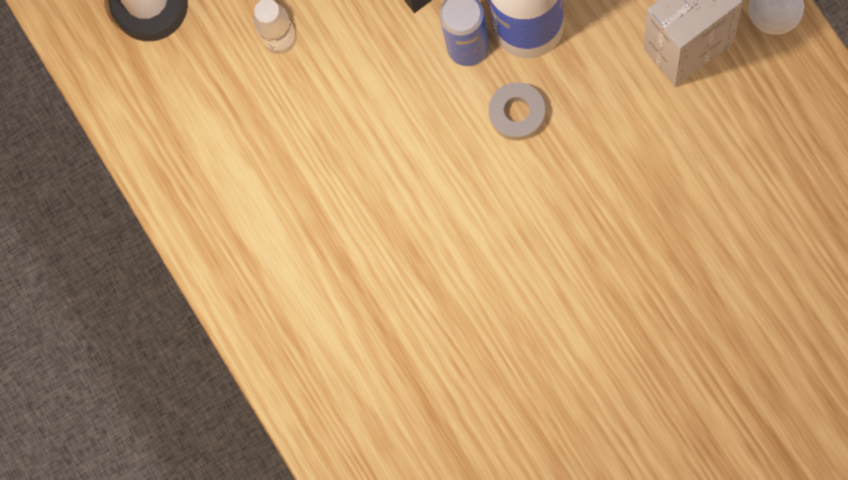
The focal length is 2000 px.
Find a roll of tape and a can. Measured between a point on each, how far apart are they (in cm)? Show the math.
Roll of tape: at (509, 97), depth ≈ 247.3 cm
Can: at (464, 31), depth ≈ 237.6 cm
Gap in the image plane ≈ 9.2 cm
Depth gap = 247.3 − 237.6 = 9.7 cm
Total distance = √(gap in the image plane² + depth gap²) = √(9.2² + 9.7²) = 13.4 cm
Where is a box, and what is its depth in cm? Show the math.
Position in the image: (689, 34)
Edge pixels: (644, 43), (732, 43)
Apparent size = 732 − 644 = 88 px
True size ≈ 11.2 cm
Depth = focal length × true size / apparent size = 2000 × 11.2 / 88 = 254.5 cm
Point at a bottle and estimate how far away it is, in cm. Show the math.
Position in the image: (274, 27)
Edge pixels: (259, 33), (289, 18)
Apparent size = √((289 − 259)² + (33 − 18)²) = 34 px
True size ≈ 4.0 cm
Depth = focal length × true size / apparent size = 2000 × 4.0 / 34 = 235.3 cm
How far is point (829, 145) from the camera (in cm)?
244.7
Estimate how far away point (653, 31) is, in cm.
238.3
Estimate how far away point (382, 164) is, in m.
2.488
